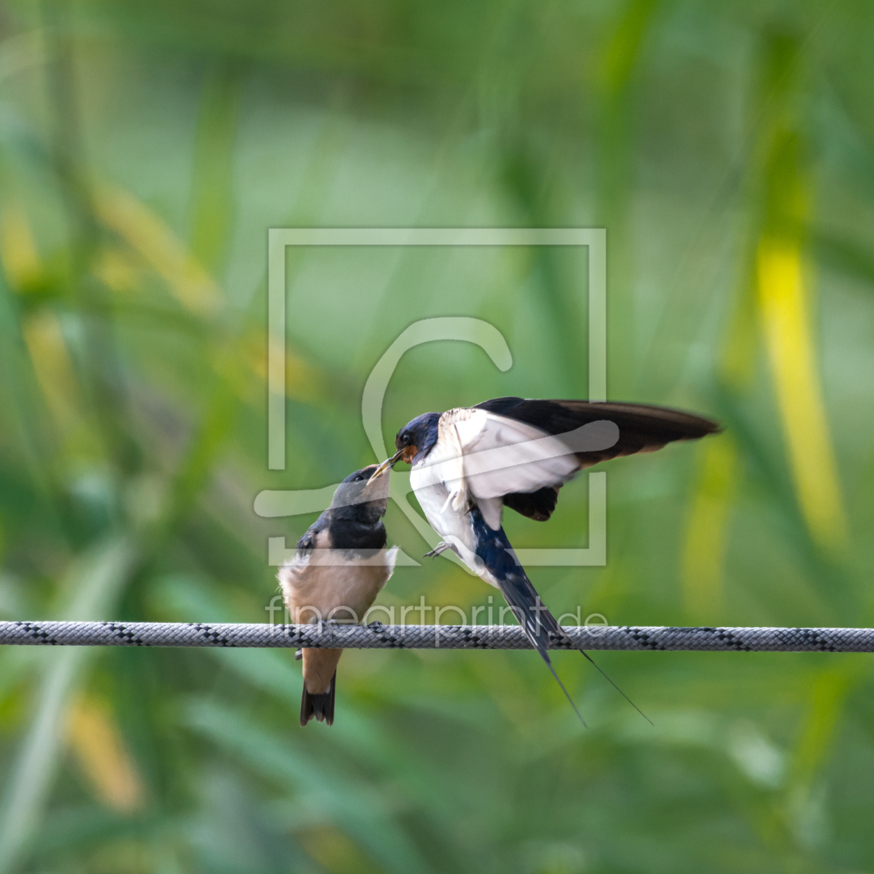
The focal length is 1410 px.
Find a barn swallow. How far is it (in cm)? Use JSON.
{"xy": [519, 476], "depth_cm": 64.7}
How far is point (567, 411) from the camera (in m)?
0.68
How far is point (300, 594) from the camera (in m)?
0.86
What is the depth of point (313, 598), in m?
0.86
